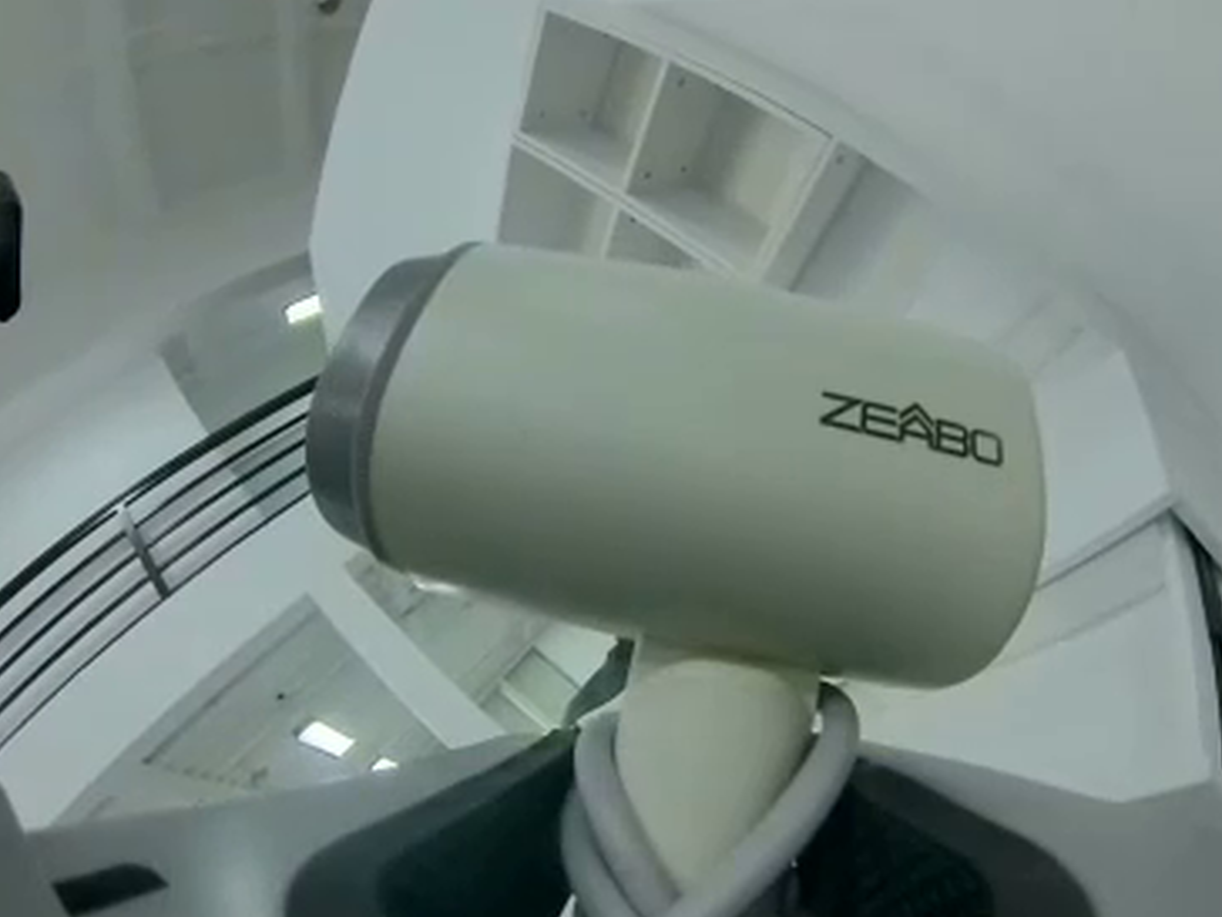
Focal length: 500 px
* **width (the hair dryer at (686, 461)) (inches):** 2.7
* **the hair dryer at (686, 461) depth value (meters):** 0.076
